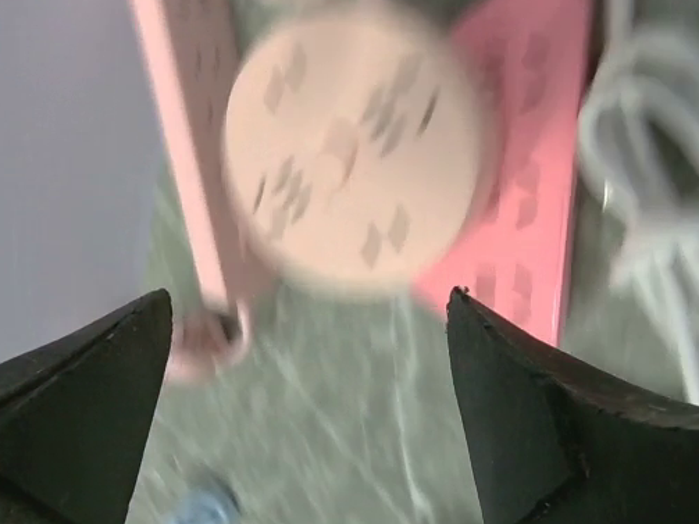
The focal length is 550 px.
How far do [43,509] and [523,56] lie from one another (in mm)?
175

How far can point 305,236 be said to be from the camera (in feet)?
0.66

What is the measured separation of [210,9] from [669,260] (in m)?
0.24

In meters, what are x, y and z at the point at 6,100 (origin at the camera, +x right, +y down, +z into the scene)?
(-0.175, -0.082, 0.265)

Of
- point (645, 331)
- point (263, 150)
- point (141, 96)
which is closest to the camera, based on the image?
point (263, 150)

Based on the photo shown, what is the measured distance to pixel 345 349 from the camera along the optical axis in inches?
12.91

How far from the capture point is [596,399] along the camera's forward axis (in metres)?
0.08

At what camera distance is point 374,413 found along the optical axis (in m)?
0.33

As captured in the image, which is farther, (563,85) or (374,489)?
(374,489)

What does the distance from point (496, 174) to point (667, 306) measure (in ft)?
0.23

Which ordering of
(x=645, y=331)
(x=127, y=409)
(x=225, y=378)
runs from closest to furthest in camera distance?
(x=127, y=409) < (x=645, y=331) < (x=225, y=378)

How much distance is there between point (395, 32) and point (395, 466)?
265 millimetres

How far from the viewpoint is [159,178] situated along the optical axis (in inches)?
14.70

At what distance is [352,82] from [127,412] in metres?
0.12

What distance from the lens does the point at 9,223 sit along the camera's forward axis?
1.034 ft

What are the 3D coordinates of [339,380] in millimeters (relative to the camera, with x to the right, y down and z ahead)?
(-6, 73, 341)

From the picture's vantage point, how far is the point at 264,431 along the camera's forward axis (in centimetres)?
41.6

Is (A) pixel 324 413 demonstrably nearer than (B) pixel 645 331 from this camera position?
No

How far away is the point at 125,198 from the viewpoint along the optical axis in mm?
380

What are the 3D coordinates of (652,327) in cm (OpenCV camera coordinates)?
(11.8, 2.5, 21.8)

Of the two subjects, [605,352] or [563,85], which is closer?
[563,85]

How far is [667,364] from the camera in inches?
8.70

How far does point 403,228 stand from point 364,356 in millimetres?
154
